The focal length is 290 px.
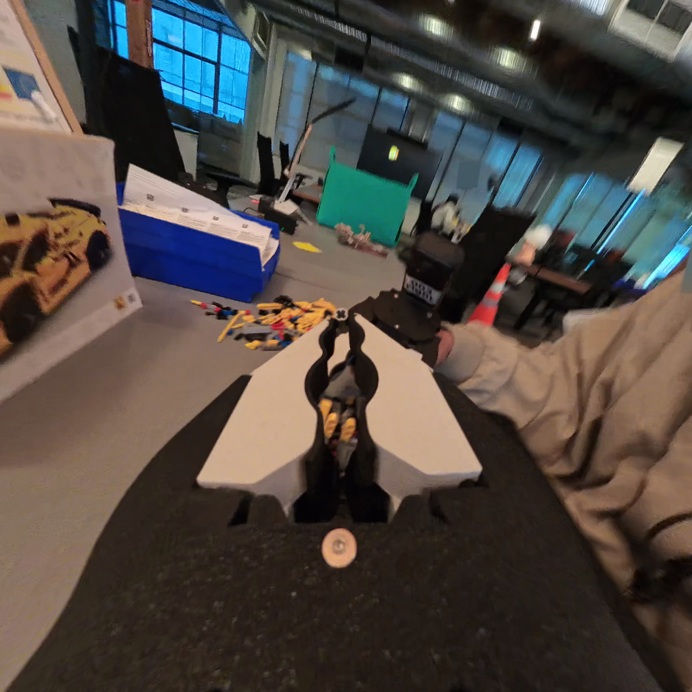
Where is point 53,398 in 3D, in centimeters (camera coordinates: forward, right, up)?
(25.0, -25.2, -4.5)

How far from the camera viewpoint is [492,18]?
354.6 cm

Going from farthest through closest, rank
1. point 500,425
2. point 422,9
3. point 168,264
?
point 422,9 → point 168,264 → point 500,425

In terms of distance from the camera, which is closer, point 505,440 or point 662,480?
point 505,440

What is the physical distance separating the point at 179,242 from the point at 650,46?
4.17 meters

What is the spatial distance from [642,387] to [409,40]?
18.761ft

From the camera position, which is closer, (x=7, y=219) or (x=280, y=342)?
(x=7, y=219)

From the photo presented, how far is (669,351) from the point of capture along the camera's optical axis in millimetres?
310

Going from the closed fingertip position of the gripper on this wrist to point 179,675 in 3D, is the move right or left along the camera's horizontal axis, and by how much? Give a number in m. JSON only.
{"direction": "left", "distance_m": 0.022}

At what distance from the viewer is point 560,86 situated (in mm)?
3957

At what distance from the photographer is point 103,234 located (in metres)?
0.32

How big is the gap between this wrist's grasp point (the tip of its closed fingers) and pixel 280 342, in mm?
281

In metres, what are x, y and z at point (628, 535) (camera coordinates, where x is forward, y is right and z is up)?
(0.307, 0.299, -0.201)

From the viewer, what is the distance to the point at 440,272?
0.826ft

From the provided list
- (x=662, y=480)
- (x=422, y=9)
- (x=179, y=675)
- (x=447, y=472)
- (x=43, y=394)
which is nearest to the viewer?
(x=179, y=675)

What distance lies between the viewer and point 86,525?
18.4 centimetres

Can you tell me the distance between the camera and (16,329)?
0.785ft

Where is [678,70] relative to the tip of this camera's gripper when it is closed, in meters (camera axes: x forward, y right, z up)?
(2.453, 2.983, 2.461)

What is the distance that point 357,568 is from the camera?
0.156 ft

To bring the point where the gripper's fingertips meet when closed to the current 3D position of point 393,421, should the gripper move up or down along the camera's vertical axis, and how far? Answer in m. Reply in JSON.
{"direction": "down", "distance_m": 0.035}

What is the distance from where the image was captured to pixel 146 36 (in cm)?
298.9

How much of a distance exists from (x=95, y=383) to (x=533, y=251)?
4034 millimetres

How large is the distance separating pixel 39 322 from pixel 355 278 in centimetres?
65.9

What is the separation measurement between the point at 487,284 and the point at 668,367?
2.60 m

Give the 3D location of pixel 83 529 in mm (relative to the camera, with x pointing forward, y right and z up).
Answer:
(183, -165, -115)

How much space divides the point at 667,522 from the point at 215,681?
1.351 feet

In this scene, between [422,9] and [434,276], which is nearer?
[434,276]
